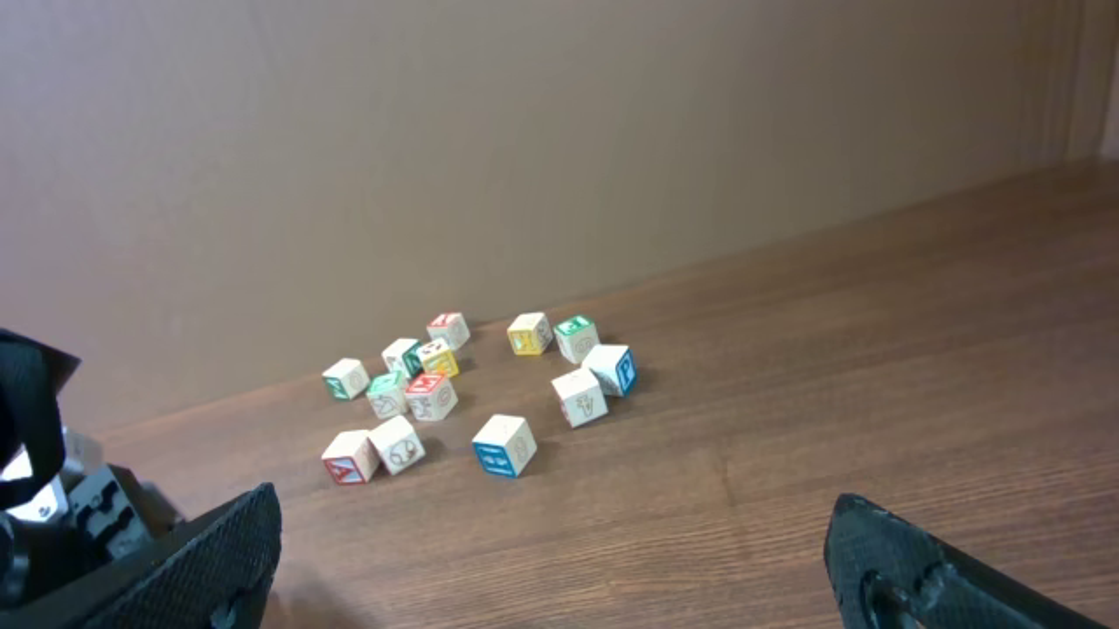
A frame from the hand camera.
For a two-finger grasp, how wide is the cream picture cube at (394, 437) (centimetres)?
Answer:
3cm
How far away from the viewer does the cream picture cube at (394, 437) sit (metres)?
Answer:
0.44m
